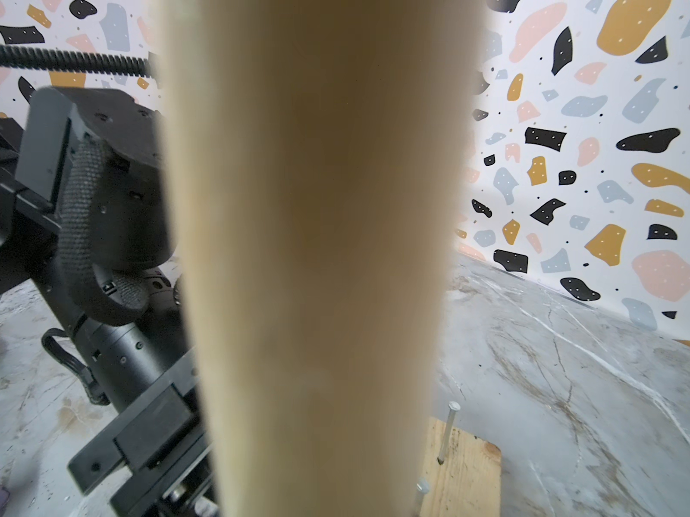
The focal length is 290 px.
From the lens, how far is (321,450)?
0.202 feet

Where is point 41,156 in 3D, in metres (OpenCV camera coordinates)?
(-0.135, -0.042, 0.115)

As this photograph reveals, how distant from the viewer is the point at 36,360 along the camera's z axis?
0.314 metres

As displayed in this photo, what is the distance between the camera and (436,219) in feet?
0.221

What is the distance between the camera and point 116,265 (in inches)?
4.96

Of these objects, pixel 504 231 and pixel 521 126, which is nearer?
pixel 521 126

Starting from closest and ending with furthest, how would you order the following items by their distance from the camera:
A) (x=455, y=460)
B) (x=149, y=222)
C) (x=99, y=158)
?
(x=99, y=158) → (x=149, y=222) → (x=455, y=460)

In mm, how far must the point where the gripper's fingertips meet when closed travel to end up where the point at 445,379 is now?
270

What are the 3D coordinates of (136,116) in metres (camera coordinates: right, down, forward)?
(-0.104, -0.066, 0.133)

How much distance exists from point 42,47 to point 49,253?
0.574 metres

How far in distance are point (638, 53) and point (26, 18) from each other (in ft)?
2.849

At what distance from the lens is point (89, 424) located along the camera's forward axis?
25.7 cm

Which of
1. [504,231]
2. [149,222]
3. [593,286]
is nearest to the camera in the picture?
[149,222]

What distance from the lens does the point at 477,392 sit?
0.317 meters

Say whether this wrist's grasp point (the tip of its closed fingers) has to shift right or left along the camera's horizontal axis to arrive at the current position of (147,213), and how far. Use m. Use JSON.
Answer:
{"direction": "left", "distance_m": 0.080}

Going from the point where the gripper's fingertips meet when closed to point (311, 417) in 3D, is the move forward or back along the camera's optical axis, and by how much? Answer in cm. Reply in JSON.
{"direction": "back", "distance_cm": 3.6}

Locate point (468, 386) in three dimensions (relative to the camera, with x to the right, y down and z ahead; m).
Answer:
(0.128, 0.125, 0.323)

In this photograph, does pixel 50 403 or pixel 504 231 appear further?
pixel 504 231

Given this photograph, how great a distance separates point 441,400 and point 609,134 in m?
0.396

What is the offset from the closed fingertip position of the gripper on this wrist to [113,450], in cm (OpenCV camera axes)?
(-7.8, 1.8, 0.7)

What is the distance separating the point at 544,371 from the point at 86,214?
0.421 metres

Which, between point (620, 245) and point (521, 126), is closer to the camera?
point (620, 245)

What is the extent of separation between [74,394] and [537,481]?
0.442m

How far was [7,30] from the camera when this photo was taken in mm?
402

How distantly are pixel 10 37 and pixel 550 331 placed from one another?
89.7cm

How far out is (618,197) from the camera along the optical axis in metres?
0.433

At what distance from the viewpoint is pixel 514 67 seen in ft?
1.555
